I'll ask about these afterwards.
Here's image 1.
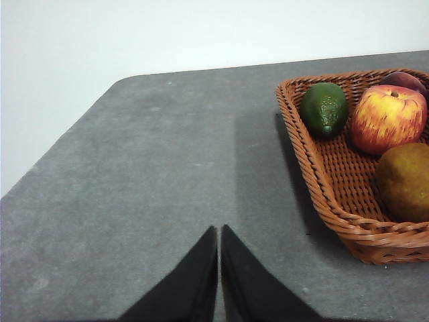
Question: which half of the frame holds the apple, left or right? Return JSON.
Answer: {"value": "right"}

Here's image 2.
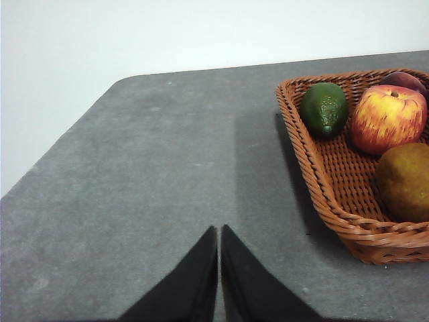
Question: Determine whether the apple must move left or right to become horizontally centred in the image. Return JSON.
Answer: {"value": "left"}

